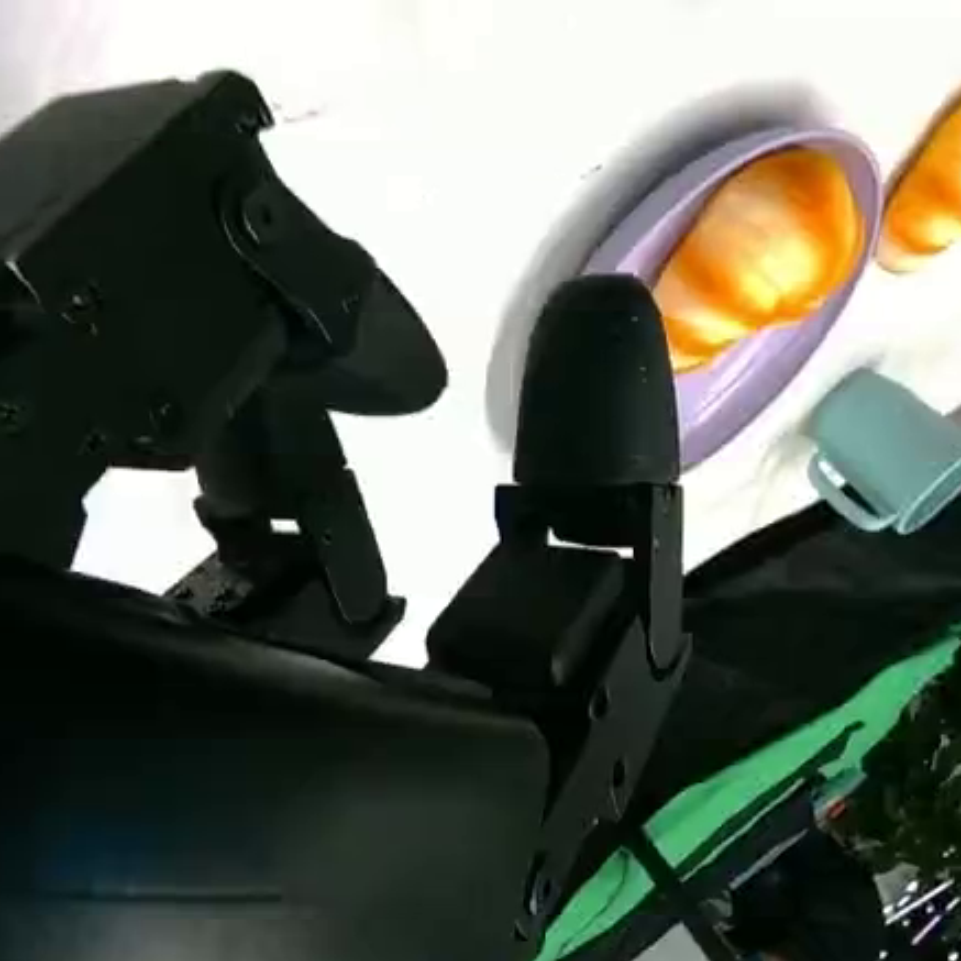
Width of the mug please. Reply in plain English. Somewhere near 11.2 cm.
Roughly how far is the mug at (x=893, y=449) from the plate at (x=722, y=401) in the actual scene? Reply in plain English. ~16.1 cm
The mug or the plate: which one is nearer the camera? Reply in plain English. Should be the plate.
